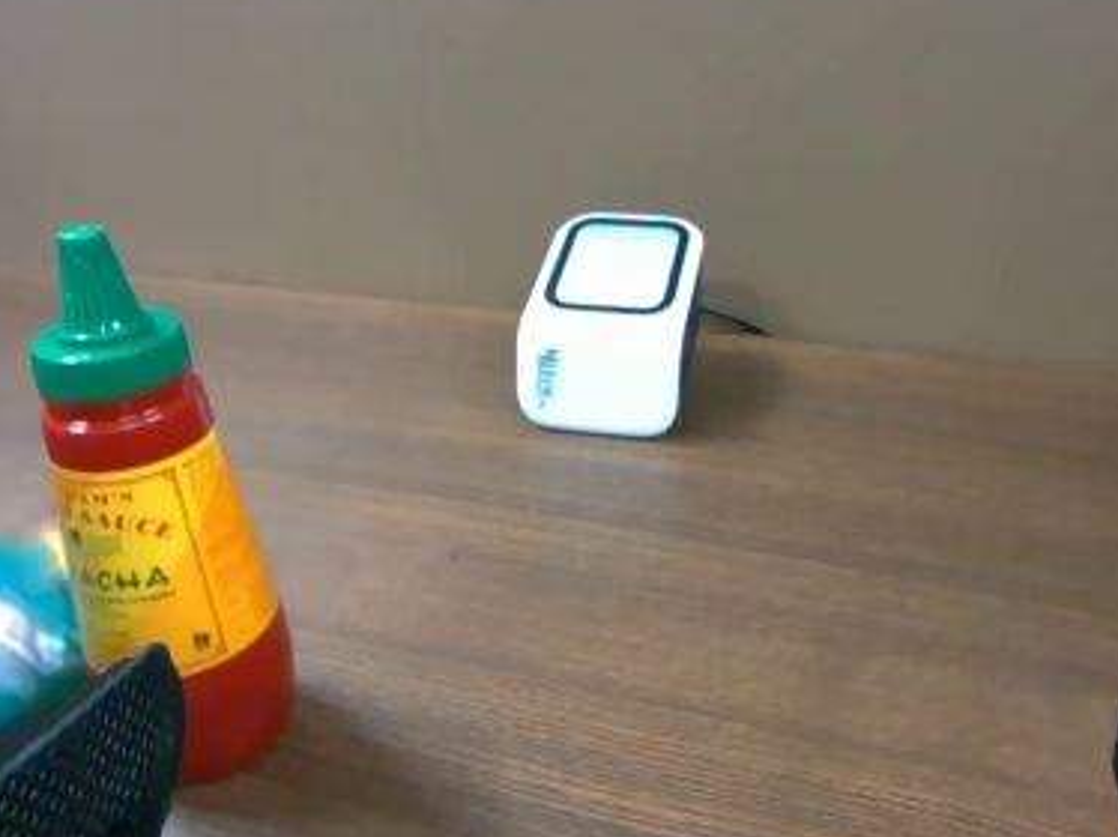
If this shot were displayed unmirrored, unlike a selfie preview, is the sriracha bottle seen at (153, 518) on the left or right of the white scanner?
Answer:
Left
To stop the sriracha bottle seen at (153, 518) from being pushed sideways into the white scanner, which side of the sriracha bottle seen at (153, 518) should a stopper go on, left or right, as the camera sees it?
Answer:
Right
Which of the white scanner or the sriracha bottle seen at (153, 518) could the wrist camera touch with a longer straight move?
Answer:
The white scanner
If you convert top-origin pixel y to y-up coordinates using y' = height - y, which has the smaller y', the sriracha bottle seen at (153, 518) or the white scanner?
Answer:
The sriracha bottle
